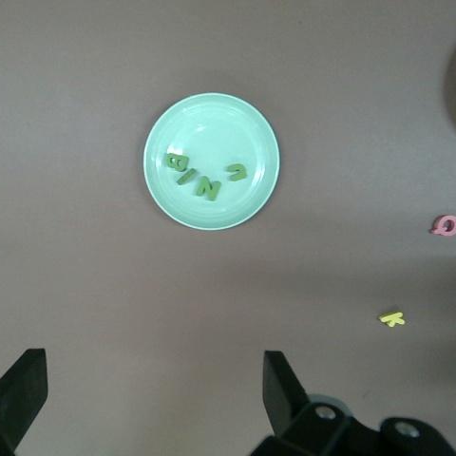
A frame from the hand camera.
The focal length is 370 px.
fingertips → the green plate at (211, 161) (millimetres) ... 437
